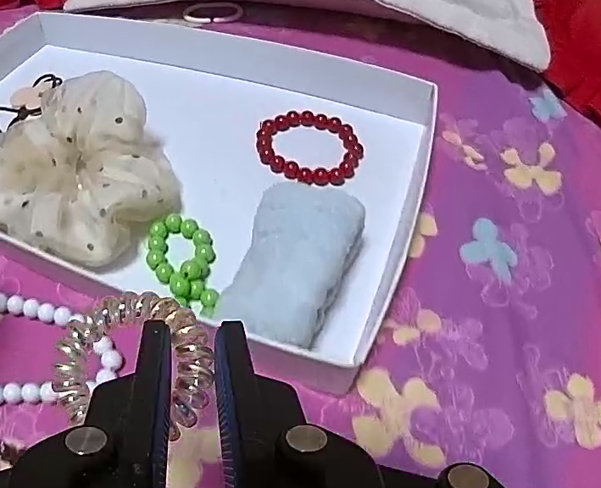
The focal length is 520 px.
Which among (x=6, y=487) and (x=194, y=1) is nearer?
(x=6, y=487)

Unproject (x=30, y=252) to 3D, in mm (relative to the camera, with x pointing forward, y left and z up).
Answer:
(226, 128, -6)

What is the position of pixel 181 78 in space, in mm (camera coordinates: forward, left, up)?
(369, 86, 124)

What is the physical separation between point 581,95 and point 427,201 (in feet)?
0.66

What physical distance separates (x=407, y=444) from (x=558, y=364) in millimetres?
91

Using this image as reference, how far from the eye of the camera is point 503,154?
1.110 feet

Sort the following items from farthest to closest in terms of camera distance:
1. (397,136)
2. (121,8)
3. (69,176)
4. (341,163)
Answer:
(121,8), (397,136), (341,163), (69,176)

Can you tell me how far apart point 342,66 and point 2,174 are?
0.750ft

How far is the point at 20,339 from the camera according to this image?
0.746 ft

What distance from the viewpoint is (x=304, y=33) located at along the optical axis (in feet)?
1.39

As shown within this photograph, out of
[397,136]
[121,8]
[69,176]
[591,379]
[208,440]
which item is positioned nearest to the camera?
[208,440]

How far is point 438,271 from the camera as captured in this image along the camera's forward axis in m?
0.27

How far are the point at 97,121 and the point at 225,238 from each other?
96mm

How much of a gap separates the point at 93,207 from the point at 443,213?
19.4 cm

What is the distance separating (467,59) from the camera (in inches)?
16.07

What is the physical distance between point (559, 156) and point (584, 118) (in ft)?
0.24

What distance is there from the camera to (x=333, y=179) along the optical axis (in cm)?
30.5

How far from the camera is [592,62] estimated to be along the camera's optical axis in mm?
384

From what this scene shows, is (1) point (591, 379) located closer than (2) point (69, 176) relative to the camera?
Yes

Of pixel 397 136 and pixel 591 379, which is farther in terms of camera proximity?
pixel 397 136

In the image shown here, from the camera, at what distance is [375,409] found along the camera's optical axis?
223 millimetres

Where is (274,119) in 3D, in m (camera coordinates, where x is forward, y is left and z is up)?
(0.329, 0.016, 0.079)

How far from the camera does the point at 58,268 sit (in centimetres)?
22.6
